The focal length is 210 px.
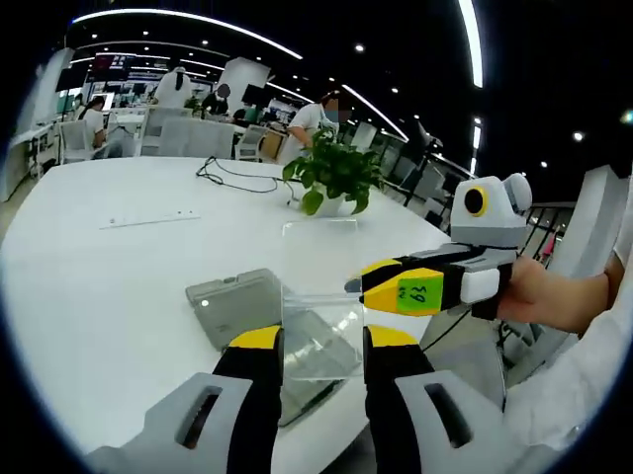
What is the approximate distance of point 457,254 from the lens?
0.155 metres

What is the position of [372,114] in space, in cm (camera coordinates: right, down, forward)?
(133.0, -314.0, 460.0)

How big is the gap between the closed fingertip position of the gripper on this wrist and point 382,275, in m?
0.064

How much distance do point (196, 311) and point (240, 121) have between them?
12.081 feet

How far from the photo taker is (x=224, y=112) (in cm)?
292.4

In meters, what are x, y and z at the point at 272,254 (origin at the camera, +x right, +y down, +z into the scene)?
(-0.111, 0.043, 0.471)

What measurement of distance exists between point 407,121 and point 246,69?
4.247 m

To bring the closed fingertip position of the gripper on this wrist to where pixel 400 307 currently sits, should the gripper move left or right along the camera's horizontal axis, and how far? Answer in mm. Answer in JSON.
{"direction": "right", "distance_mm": 42}

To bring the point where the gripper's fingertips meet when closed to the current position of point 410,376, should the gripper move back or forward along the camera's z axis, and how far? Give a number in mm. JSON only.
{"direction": "back", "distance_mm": 62}

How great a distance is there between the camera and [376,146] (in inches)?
192.72

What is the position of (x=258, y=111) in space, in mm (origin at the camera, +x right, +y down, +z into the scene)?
(-1102, -2215, 3106)

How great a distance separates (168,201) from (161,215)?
0.082 m

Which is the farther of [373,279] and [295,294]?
[373,279]

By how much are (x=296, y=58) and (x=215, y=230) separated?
5049 mm

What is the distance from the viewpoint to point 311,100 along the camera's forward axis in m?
4.639

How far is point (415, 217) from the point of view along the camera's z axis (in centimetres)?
152.7

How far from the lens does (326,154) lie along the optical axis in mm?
658

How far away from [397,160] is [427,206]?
140.6 centimetres

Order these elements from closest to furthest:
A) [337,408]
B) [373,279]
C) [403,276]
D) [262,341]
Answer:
[262,341]
[403,276]
[373,279]
[337,408]

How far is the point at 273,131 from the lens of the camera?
4327 millimetres

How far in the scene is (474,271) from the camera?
105 millimetres

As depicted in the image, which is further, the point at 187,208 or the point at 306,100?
the point at 306,100

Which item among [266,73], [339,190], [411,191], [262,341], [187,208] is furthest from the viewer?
[266,73]

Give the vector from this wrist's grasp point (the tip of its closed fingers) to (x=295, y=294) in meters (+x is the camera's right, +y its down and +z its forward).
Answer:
(-0.019, -0.022, 0.010)

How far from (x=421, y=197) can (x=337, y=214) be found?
4911 millimetres

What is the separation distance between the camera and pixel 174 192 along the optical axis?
53.0 centimetres
